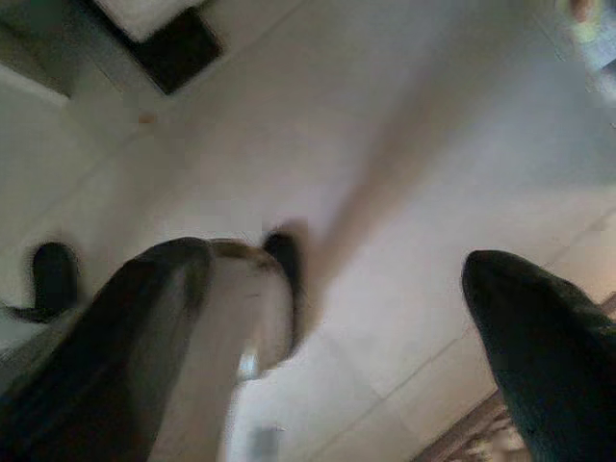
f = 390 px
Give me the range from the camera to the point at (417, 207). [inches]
24.6 inches.
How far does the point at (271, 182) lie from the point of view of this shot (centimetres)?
61.1 centimetres.
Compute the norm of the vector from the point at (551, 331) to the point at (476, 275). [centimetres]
2.8 centimetres.
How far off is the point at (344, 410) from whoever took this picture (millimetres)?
648 millimetres.
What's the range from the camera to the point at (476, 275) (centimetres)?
9.5 centimetres.
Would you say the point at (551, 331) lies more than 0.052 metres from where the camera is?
Yes.
